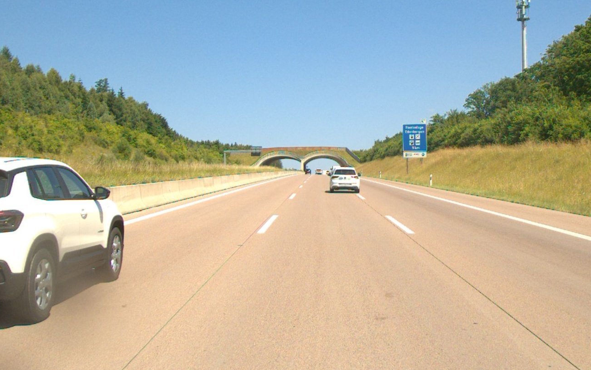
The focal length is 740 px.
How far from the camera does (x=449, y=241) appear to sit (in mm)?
14977

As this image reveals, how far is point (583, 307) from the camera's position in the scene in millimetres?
8088

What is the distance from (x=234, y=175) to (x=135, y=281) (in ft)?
147

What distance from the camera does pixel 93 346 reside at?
252 inches

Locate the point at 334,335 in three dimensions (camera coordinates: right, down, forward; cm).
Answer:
(35, 129, 666)

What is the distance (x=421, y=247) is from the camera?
45.5 feet

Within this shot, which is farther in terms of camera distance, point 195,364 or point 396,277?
point 396,277

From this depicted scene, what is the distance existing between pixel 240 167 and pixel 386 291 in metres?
50.6

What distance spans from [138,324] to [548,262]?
7233 millimetres

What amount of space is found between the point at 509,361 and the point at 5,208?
449cm

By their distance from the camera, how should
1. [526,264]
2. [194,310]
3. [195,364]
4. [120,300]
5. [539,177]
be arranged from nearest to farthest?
[195,364] → [194,310] → [120,300] → [526,264] → [539,177]

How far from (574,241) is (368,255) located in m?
5.25

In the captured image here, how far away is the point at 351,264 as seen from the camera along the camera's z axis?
11.5 m

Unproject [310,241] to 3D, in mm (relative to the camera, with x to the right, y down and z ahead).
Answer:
(310, 1085, 14874)

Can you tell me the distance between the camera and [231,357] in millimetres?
5916

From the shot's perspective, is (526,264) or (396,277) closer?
(396,277)

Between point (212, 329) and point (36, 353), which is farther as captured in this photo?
point (212, 329)

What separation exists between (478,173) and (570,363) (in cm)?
5519

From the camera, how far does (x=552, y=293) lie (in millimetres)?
8838

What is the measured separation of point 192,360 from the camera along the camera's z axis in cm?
591

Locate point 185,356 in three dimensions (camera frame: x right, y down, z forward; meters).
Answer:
(-0.88, 1.30, 5.99)

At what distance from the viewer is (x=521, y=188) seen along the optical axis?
42222 mm

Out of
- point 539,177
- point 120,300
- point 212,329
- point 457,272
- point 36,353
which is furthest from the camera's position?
point 539,177
